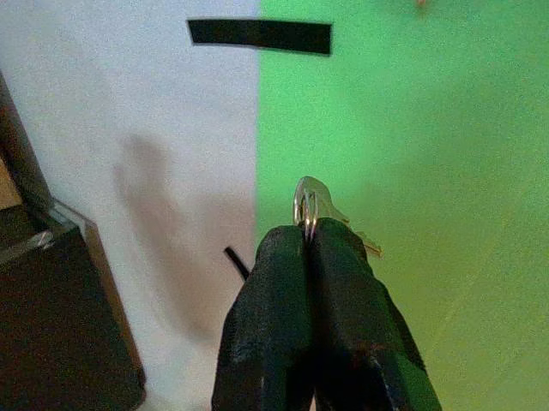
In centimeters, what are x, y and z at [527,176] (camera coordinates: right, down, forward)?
(12.2, -1.2, 16.7)

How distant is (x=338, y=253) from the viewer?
76mm

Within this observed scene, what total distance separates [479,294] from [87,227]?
54.8 centimetres

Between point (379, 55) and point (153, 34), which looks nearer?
point (379, 55)

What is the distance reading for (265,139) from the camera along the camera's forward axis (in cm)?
25.7

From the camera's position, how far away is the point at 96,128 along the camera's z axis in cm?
40.1

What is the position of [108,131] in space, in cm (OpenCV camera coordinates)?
(-18.6, -8.0, 38.8)

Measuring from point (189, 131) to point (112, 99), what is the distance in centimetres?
11.2

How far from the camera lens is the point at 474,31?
15.5 centimetres

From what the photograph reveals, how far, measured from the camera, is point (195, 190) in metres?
0.338

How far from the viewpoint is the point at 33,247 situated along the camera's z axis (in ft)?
1.531

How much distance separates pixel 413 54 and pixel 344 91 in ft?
0.141

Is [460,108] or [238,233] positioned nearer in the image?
[460,108]

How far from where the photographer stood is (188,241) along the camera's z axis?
0.388m

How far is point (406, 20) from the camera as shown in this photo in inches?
6.64

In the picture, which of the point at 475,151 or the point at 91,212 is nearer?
the point at 475,151

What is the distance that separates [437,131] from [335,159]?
64 millimetres
